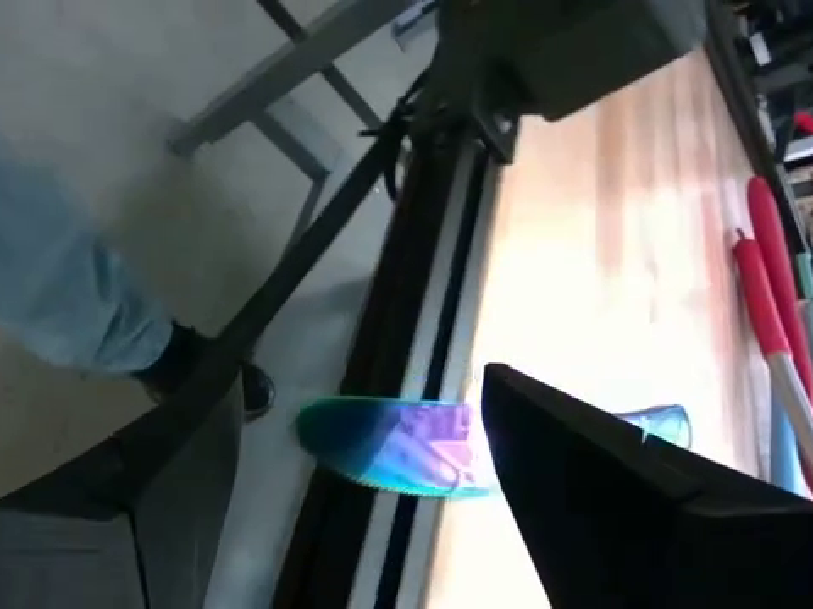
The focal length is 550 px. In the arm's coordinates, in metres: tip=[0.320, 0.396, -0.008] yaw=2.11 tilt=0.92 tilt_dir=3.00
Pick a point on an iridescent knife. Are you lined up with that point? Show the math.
Iridescent knife: at (403, 449)
Going straight down, the gripper lands at: (378, 397)
Error right in the picture ≈ 0.003 m
Error up in the picture ≈ -0.010 m
Picture right, in the arm's axes = (cos(yaw), sin(yaw)) = (cos(2.11), sin(2.11)) = (-0.513, 0.858)
Picture up, in the arm's axes = (-sin(yaw), cos(yaw)) = (-0.858, -0.513)
Move = error right × picture right + error up × picture up = 0.003 × (-0.513, 0.858) + (-0.010) × (-0.858, -0.513) = (0.007, 0.008) m
New position = tip + move = (0.320, 0.396) + (0.007, 0.008) = (0.327, 0.404) m
Length of the move = √(0.007² + 0.008²) = 0.011 m
Lined up (within 0.02 m)? 0.011 < 0.02, so yes
